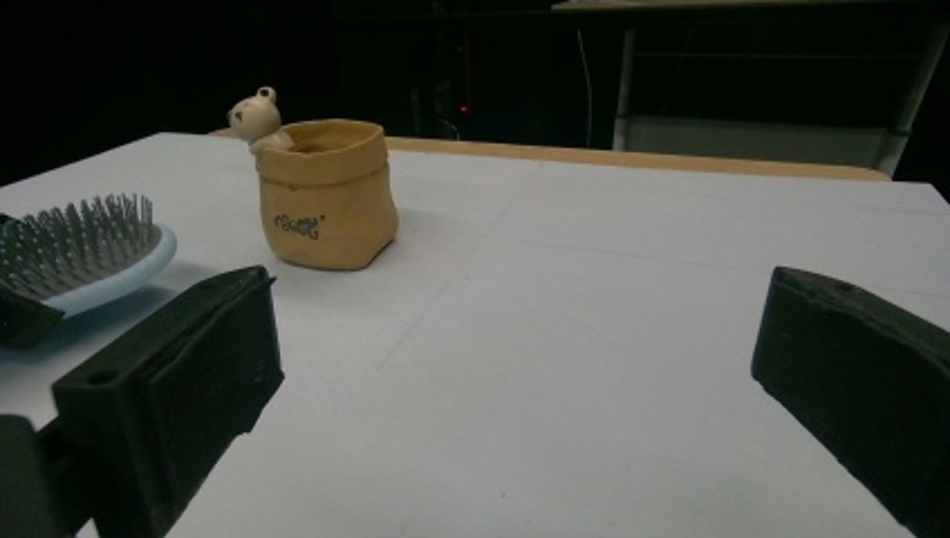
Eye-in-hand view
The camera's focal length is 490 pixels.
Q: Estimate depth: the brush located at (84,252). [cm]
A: About 26.8 centimetres.
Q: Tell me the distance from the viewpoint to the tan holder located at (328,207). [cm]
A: About 27.9 centimetres.
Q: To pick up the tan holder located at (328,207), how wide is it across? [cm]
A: About 7.7 centimetres.
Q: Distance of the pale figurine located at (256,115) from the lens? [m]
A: About 0.267 metres.
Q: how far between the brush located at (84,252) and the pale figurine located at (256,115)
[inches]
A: About 4.8 inches.
